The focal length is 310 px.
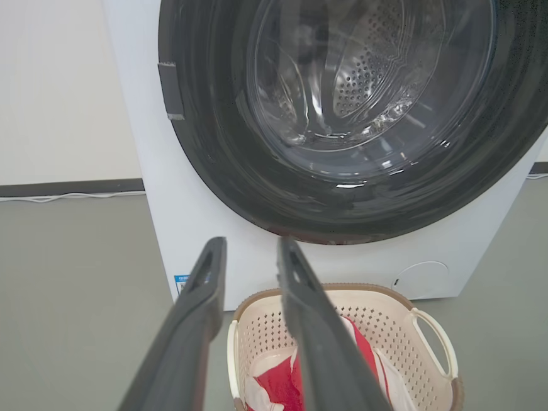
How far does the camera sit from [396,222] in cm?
47.7

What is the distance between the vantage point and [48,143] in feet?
3.139

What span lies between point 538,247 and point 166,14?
996mm

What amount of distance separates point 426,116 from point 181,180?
359 mm

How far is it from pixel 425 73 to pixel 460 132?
0.093 m

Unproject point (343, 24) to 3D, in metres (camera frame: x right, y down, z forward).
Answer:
(0.086, -0.223, 0.377)

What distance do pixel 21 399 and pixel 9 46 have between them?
88.5cm

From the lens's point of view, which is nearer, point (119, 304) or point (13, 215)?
point (119, 304)

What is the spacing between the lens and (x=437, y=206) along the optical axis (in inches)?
18.22

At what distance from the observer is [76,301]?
688mm

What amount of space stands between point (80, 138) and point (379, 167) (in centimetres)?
95.8

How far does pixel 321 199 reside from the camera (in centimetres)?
45.8

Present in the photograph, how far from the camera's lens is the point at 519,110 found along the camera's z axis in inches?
15.36

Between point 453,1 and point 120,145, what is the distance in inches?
38.56

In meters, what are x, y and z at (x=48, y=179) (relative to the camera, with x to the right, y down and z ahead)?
(-0.813, -0.093, 1.049)

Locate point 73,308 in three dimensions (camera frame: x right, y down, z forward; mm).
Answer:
(-458, 236, 670)

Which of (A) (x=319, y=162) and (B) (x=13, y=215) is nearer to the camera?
(A) (x=319, y=162)

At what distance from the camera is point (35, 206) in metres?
0.991

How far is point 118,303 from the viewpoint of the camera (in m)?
0.683

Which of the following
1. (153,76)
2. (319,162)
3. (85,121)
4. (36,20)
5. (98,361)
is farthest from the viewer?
(85,121)

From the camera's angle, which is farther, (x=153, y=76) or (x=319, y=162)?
(x=319, y=162)

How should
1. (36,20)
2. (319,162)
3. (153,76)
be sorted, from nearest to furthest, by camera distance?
(153,76) < (319,162) < (36,20)

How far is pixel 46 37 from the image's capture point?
0.779 m
